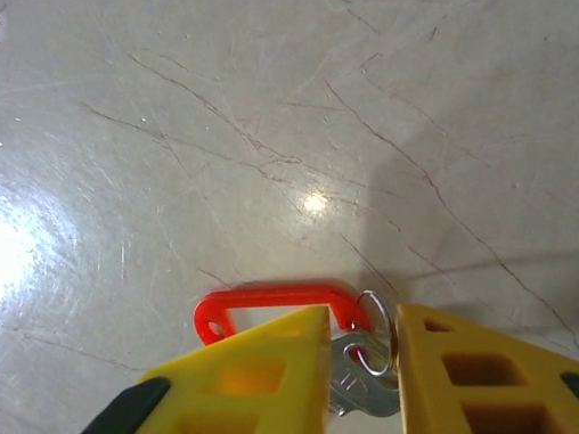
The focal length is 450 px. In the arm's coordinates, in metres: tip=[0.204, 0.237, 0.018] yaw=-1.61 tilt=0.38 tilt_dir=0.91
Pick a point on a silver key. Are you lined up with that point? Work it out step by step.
Silver key: pixel (366, 393)
Going straight down, the gripper lands at: (374, 308)
Error right in the picture ~ -0.001 m
Error up in the picture ~ -0.022 m
Picture right, in the arm's axes = (cos(yaw), sin(yaw)) = (cos(-1.61), sin(-1.61)) = (-0.039, -0.999)
Picture up, in the arm's axes = (-sin(yaw), cos(yaw)) = (0.999, -0.039)
Move = error right * picture right + error up * picture up = -0.001 * (-0.039, -0.999) + (-0.022) * (0.999, -0.039) = (-0.022, 0.002) m
Goal = tip + move = (0.204, 0.237) + (-0.022, 0.002) = (0.182, 0.239) m
Distance to move = sqrt((-0.022)**2 + 0.002**2) = 0.022 m
Lined up (within 0.02 m)? 0.022 >= 0.02, so no
